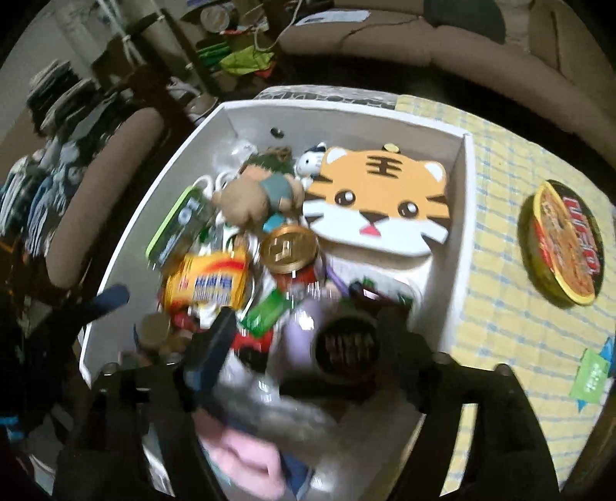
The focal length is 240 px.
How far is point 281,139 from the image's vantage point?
11.01 inches

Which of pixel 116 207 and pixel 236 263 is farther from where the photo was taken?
pixel 116 207

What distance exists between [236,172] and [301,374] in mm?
247

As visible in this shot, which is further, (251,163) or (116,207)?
(116,207)

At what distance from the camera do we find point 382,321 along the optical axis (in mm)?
101

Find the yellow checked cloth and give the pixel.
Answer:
(500, 292)

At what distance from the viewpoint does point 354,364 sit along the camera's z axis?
162mm

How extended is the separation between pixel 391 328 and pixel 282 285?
5.08 inches

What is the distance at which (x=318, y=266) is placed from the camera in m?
0.208

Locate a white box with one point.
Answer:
(458, 246)

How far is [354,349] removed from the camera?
0.542 ft

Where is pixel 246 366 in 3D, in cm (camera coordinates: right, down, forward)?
(-5.8, 11.2, 20.9)

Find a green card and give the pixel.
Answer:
(589, 377)

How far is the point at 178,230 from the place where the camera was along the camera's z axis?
0.236 meters

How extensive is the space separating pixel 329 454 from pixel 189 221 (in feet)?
0.908

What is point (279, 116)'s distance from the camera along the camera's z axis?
25.1 centimetres

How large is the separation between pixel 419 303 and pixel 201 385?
0.186 m

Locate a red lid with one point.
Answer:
(562, 243)

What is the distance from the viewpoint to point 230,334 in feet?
0.326

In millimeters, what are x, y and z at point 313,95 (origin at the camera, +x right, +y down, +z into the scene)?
(16, -304, 389)
